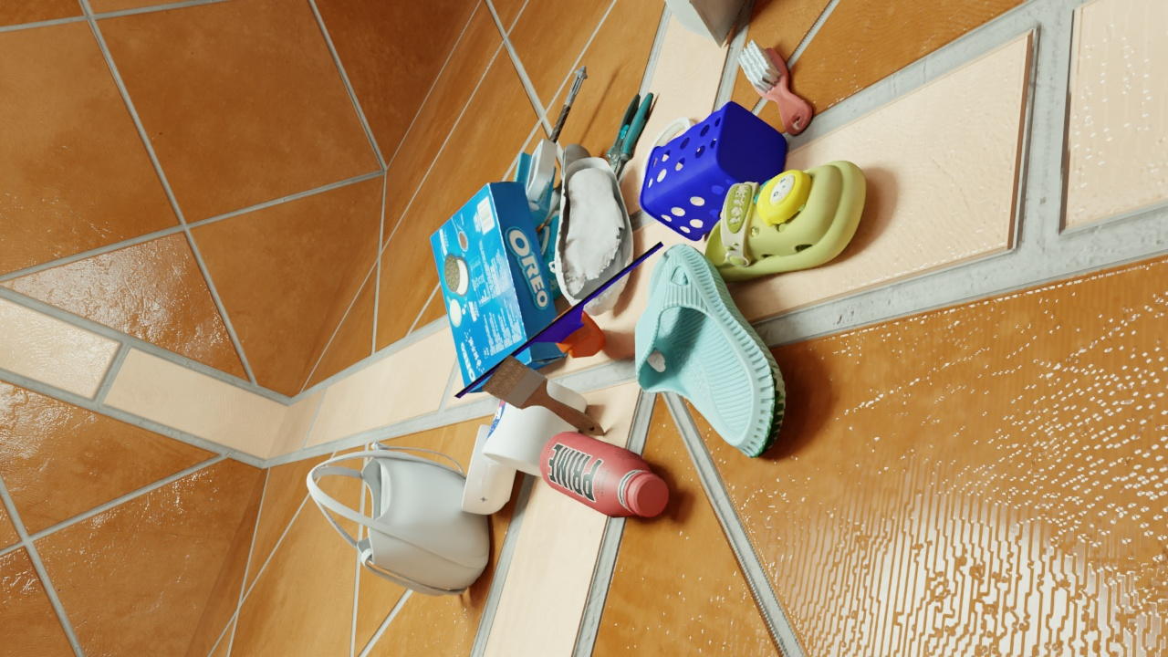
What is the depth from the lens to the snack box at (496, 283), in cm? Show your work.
Edge pixels: (491, 183), (533, 369)
Physical size parallel to the image plane ≈ 25.4 cm
Apparent size = √((533 − 491)² + (369 − 183)²) = 191 px
Focal length ≈ 840 px
Depth = focal length × physical size ÷ apparent size = 840 × 25.4 ÷ 191 = 111.7 cm
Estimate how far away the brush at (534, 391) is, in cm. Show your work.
Edge pixels: (493, 368), (598, 435)
Physical size parallel to the image plane ≈ 12.5 cm
Apparent size = √((598 − 493)² + (435 − 368)²) = 125 px
Depth = focal length × physical size ÷ apparent size = 840 × 12.5 ÷ 125 = 84.0 cm
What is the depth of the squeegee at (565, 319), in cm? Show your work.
Edge pixels: (455, 398), (663, 245)
Physical size parallel to the image plane ≈ 27.3 cm
Apparent size = √((663 − 455)² + (398 − 245)²) = 258 px
Depth = focal length × physical size ÷ apparent size = 840 × 27.3 ÷ 258 = 88.9 cm
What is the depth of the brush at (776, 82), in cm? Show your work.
Edge pixels: (747, 45), (807, 127)
Physical size parallel to the image plane ≈ 10.3 cm
Apparent size = √((807 − 747)² + (127 − 45)²) = 102 px
Depth = focal length × physical size ÷ apparent size = 840 × 10.3 ÷ 102 = 84.8 cm
